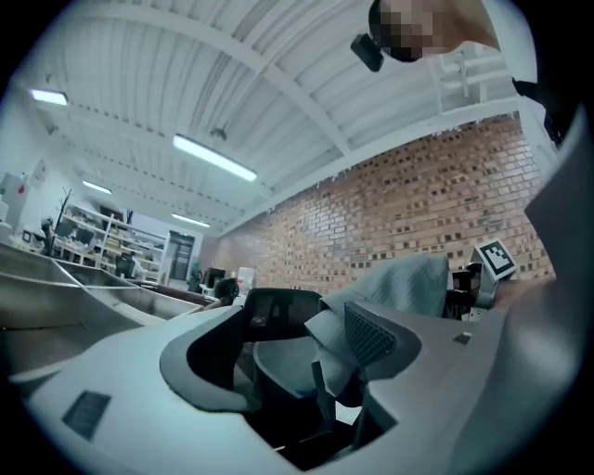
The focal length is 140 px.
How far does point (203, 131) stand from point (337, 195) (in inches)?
82.13

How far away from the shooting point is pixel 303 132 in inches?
62.60

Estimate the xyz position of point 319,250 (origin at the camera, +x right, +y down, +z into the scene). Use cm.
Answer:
(27.8, 16.7, 153.6)

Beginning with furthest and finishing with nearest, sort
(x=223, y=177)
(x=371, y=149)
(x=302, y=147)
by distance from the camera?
(x=223, y=177) → (x=302, y=147) → (x=371, y=149)

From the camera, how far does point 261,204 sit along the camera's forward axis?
3.10 metres

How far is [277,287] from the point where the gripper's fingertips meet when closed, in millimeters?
1913

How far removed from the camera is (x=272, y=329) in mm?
402

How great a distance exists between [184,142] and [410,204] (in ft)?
8.03

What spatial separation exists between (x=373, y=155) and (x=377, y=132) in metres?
0.47

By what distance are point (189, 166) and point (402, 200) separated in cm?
337.3

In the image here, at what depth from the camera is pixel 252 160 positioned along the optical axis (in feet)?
7.00

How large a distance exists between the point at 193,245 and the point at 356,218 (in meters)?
5.34

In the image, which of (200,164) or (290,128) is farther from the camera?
(200,164)

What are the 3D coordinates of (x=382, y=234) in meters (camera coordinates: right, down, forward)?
(0.749, -0.007, 1.076)

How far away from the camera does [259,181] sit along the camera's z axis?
8.733 feet

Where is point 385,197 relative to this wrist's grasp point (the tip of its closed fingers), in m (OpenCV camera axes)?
(0.825, -0.402, 1.019)

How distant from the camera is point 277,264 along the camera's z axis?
200.8 centimetres

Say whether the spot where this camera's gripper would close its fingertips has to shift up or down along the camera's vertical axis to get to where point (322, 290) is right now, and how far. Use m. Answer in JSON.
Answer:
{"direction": "down", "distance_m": 0.515}

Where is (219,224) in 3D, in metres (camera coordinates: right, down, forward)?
(-2.731, -0.402, 4.725)

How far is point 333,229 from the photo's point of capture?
1.48 metres

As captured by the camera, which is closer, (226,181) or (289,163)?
(289,163)

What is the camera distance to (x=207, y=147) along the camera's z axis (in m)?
1.39

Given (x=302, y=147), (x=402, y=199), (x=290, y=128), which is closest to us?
(x=402, y=199)

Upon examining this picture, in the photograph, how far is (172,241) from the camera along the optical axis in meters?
4.01

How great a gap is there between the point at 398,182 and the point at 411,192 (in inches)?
6.50

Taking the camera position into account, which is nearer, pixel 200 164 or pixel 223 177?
pixel 200 164

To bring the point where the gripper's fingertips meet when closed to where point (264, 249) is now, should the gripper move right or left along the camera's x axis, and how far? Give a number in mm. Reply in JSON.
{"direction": "left", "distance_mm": 528}
